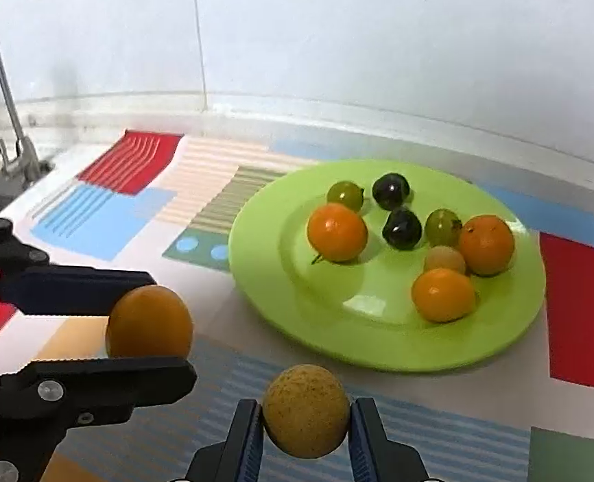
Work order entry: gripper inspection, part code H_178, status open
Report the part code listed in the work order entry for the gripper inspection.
The part code is H_178.
farther from camera: point (315, 291) or point (165, 395)?
point (315, 291)
Find the depth of the speckled yellow fruit at (306, 419). No need to be exact.
The speckled yellow fruit at (306, 419) sits about 4 inches away.
What depth does the camera see point (97, 467) at? No need to be exact.
7 inches or so.
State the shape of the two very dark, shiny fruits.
round
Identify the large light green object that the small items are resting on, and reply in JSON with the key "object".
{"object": "plate"}
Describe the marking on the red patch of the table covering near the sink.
thin pale lines
I'd like the distance from the camera to point (413, 151). No need to be exact.
Roughly 14 inches from the viewpoint.
